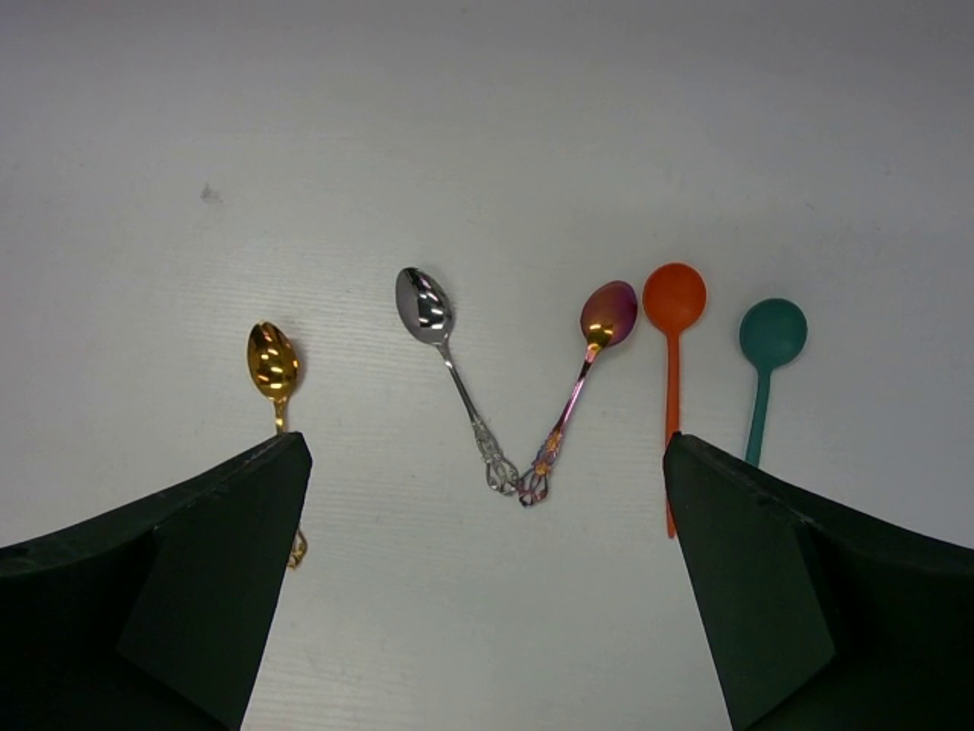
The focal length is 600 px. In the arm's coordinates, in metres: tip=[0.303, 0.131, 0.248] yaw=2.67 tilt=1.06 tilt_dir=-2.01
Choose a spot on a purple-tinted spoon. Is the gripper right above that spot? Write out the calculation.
Purple-tinted spoon: at (607, 316)
Going straight down, the gripper lands at: (514, 471)
Offset right in the picture ≈ 0.062 m
Offset up in the picture ≈ 0.098 m
Picture right, in the arm's axes = (cos(yaw), sin(yaw)) = (cos(2.67), sin(2.67)) = (-0.891, 0.454)
Picture up, in the arm's axes = (-sin(yaw), cos(yaw)) = (-0.454, -0.891)
Move = offset right × picture right + offset up × picture up = 0.062 × (-0.891, 0.454) + 0.098 × (-0.454, -0.891) = (-0.100, -0.059) m
Goal = tip + move = (0.303, 0.131) + (-0.100, -0.059) = (0.203, 0.072) m
Distance to move = √((-0.100)² + (-0.059)²) = 0.116 m
Lined up (within 0.02 m)? 0.116 ≥ 0.02, so no
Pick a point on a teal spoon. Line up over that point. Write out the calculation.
Teal spoon: at (772, 332)
Going straight down, the gripper lands at: (514, 471)
Offset right in the picture ≈ 0.166 m
Offset up in the picture ≈ 0.085 m
Picture right, in the arm's axes = (cos(yaw), sin(yaw)) = (cos(2.67), sin(2.67)) = (-0.891, 0.454)
Picture up, in the arm's axes = (-sin(yaw), cos(yaw)) = (-0.454, -0.891)
Move = offset right × picture right + offset up × picture up = 0.166 × (-0.891, 0.454) + 0.085 × (-0.454, -0.891) = (-0.186, 0.000) m
Goal = tip + move = (0.303, 0.131) + (-0.186, 0.000) = (0.117, 0.131) m
Distance to move = √((-0.186)² + 0.000²) = 0.186 m
Lined up before moving (within 0.02 m)? 0.186 ≥ 0.02, so no
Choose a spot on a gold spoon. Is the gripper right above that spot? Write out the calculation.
Gold spoon: at (274, 361)
Going straight down, the gripper lands at: (514, 471)
Offset right in the picture ≈ -0.157 m
Offset up in the picture ≈ 0.073 m
Picture right, in the arm's axes = (cos(yaw), sin(yaw)) = (cos(2.67), sin(2.67)) = (-0.891, 0.454)
Picture up, in the arm's axes = (-sin(yaw), cos(yaw)) = (-0.454, -0.891)
Move = offset right × picture right + offset up × picture up = -0.157 × (-0.891, 0.454) + 0.073 × (-0.454, -0.891) = (0.107, -0.136) m
Goal = tip + move = (0.303, 0.131) + (0.107, -0.136) = (0.410, -0.005) m
Distance to move = √(0.107² + (-0.136)²) = 0.173 m
Lined up (within 0.02 m)? 0.173 ≥ 0.02, so no
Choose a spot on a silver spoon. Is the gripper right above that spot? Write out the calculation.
Silver spoon: at (425, 303)
Going straight down, the gripper lands at: (514, 471)
Offset right in the picture ≈ -0.057 m
Offset up in the picture ≈ 0.109 m
Picture right, in the arm's axes = (cos(yaw), sin(yaw)) = (cos(2.67), sin(2.67)) = (-0.891, 0.454)
Picture up, in the arm's axes = (-sin(yaw), cos(yaw)) = (-0.454, -0.891)
Move = offset right × picture right + offset up × picture up = -0.057 × (-0.891, 0.454) + 0.109 × (-0.454, -0.891) = (0.001, -0.123) m
Goal = tip + move = (0.303, 0.131) + (0.001, -0.123) = (0.304, 0.008) m
Distance to move = √(0.001² + (-0.123)²) = 0.123 m
Lined up (within 0.02 m)? 0.123 ≥ 0.02, so no
